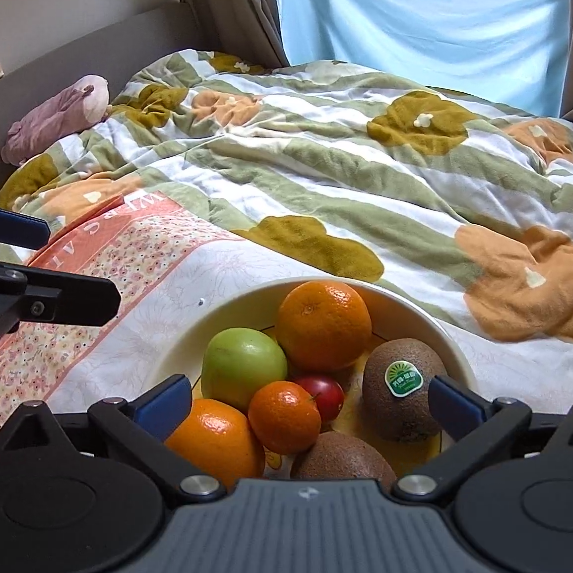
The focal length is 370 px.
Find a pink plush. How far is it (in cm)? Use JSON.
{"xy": [59, 114], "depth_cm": 85.8}
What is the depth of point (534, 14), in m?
0.766
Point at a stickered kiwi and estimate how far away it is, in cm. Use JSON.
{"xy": [401, 387], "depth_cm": 18.3}
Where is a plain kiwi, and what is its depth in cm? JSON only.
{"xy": [342, 462], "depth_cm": 15.9}
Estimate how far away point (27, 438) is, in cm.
6.2
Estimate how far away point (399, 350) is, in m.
0.200
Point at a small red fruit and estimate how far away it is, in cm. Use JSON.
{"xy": [327, 395], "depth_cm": 19.8}
